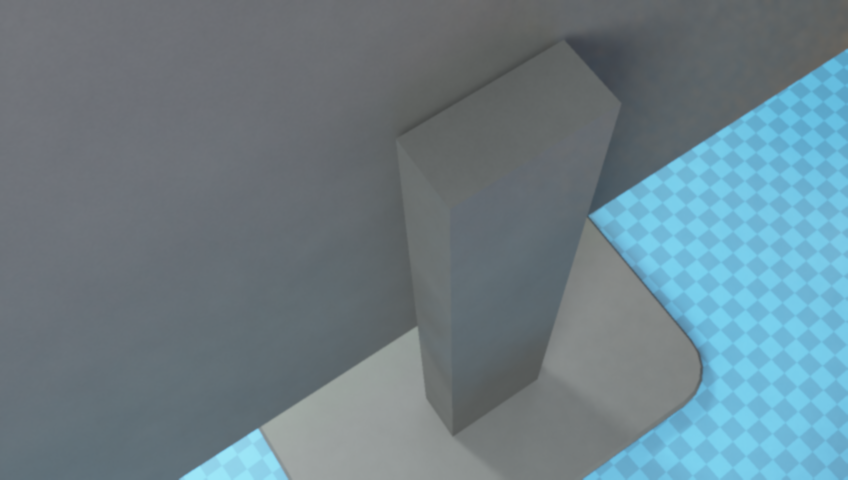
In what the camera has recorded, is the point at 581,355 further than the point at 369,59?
Yes

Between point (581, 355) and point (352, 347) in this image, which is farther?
point (581, 355)

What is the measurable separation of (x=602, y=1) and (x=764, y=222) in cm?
32.4

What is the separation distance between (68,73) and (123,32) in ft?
0.039

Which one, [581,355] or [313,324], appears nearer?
[313,324]

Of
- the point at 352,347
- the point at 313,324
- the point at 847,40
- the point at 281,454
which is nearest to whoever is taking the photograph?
the point at 313,324

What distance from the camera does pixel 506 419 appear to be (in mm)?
480

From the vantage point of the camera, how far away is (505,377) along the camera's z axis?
436mm

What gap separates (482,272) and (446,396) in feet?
0.469

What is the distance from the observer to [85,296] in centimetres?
21.5

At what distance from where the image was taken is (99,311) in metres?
0.224

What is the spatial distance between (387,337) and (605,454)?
0.163 meters

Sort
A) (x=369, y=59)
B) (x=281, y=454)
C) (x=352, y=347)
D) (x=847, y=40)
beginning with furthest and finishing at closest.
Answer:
(x=281, y=454), (x=847, y=40), (x=352, y=347), (x=369, y=59)

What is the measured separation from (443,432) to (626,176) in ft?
0.569

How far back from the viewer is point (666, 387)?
48.4 centimetres

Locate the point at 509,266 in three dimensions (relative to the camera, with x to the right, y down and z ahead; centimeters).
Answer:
(2.8, 0.9, 29.9)

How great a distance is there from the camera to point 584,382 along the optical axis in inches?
19.16

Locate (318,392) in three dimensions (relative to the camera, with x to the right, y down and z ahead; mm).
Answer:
(-56, 82, 489)

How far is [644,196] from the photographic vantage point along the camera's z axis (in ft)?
1.777

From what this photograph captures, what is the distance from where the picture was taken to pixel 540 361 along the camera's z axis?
0.455 m

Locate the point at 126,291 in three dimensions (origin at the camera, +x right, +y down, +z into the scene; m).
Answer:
(-0.073, 0.013, 0.224)

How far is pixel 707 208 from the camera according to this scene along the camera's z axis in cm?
53.7

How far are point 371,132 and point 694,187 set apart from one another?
0.356m
